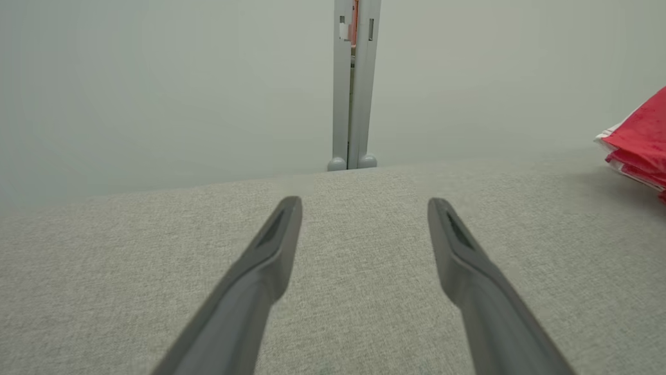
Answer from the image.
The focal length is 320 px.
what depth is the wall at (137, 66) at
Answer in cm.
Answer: It's 50.2 centimetres away.
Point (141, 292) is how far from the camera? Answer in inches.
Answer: Somewhere near 7.7 inches.
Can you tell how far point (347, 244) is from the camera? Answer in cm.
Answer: 23.2 centimetres from the camera.
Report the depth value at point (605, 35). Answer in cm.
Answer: Maybe 65.5 centimetres.
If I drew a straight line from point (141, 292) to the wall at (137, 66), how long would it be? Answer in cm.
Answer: The distance is about 44.0 centimetres.
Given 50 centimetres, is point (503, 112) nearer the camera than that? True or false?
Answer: false
